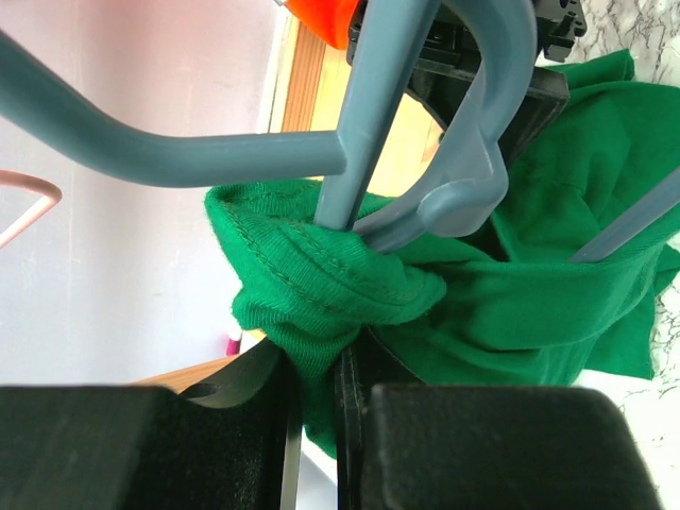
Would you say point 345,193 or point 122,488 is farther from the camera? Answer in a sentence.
Between point 345,193 and point 122,488, the greater distance from the camera belongs to point 345,193.
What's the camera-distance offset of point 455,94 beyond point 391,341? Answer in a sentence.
The distance from the camera to point 455,94 minus the distance to point 391,341 comes out to 6.9 centimeters.
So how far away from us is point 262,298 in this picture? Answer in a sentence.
Along the camera's viewing axis, point 262,298 is 9.2 centimeters out.
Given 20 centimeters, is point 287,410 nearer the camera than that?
Yes.
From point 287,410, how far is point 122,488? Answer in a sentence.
The distance of point 287,410 from point 122,488 is about 6.1 centimeters.
